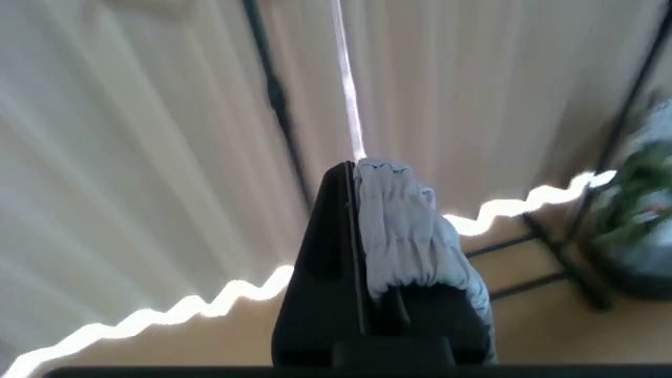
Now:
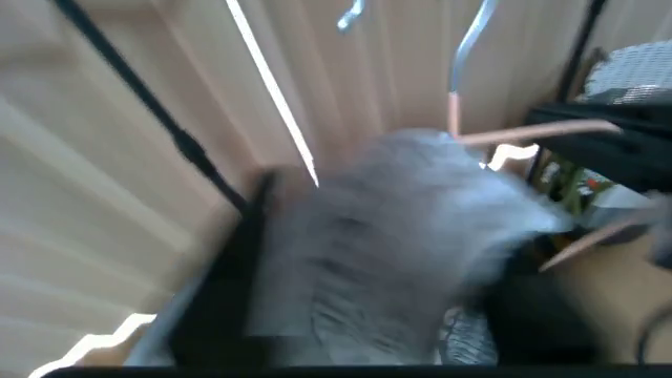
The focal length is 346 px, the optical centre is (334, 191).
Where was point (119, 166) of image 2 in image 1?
[189, 127]
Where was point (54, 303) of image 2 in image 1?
[81, 269]
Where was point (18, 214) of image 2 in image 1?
[87, 158]
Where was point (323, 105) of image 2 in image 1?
[386, 106]
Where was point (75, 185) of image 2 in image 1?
[145, 138]
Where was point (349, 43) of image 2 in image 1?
[421, 47]
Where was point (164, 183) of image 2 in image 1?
[223, 156]
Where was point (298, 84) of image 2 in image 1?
[369, 78]
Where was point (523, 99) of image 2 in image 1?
[571, 140]
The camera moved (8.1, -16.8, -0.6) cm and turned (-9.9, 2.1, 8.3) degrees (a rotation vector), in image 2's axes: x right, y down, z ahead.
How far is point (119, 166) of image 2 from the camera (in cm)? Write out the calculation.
In image 1: (189, 127)
Lens distortion: small
Without the rotation = (189, 127) rotated by (9.9, -2.1, -8.3) degrees = (154, 85)
Parallax in y = 85 − 166 = -81 px
Pixels from centre = 85 − 191 = -106 px
Depth = (focal length × move down − pixels from centre × move ahead) / parallax = (346 × (-16.8) − (-106) × (-0.6)) / (-81) = (-5812.8 − 63.6) / (-81) = -5876.4 / (-81) = 72.5 cm
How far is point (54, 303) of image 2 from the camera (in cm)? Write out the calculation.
In image 1: (81, 269)
Lens distortion: small
Without the rotation = (81, 269) rotated by (9.9, -2.1, -8.3) degrees = (79, 245)
Parallax in y = 245 − 303 = -58 px
Pixels from centre = 245 − 191 = 54 px
Depth = (focal length × move down − pixels from centre × move ahead) / parallax = (346 × (-16.8) − 54 × (-0.6)) / (-58) = (-5812.8 − (-32.4)) / (-58) = -5780.4 / (-58) = 99.7 cm
